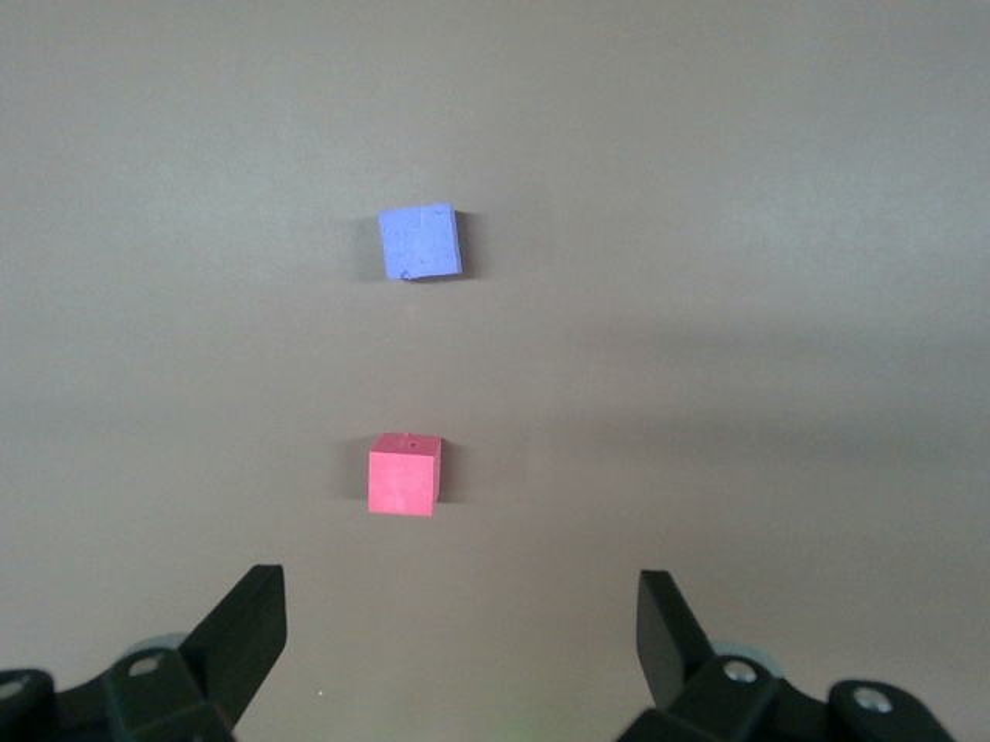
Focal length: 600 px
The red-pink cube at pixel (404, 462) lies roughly 0.390 meters from the fingertips.
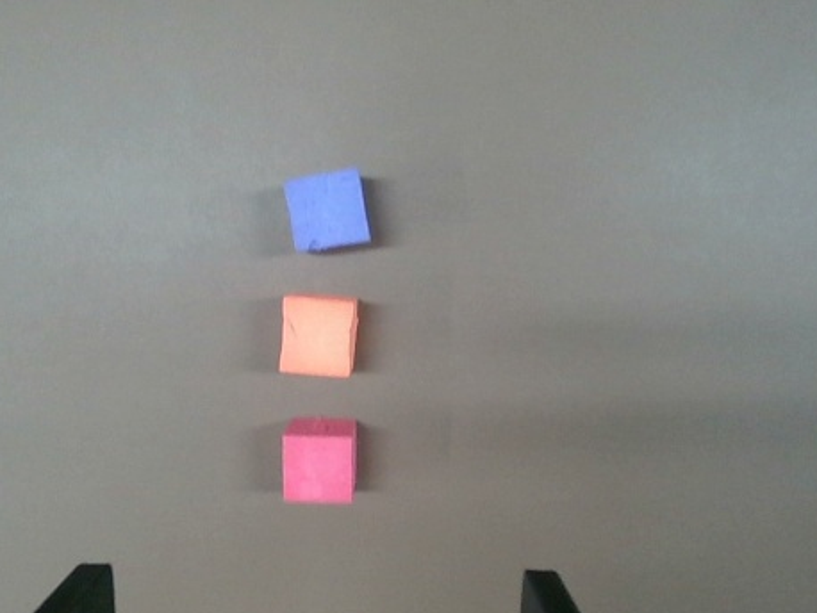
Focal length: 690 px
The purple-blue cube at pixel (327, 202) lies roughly 0.436 meters from the fingertips.
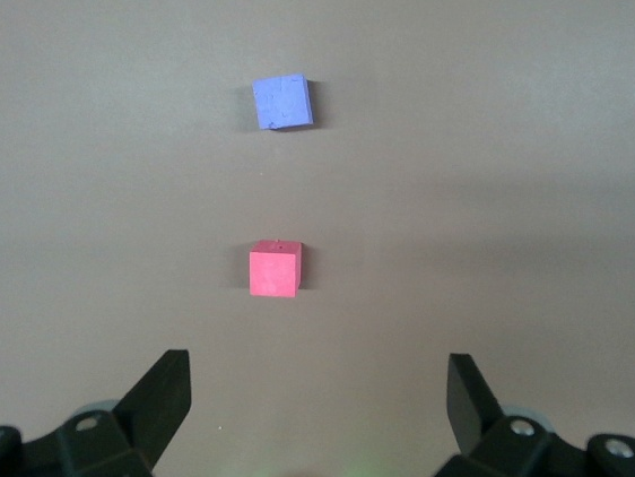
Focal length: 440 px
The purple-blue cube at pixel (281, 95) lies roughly 0.419 meters from the fingertips.
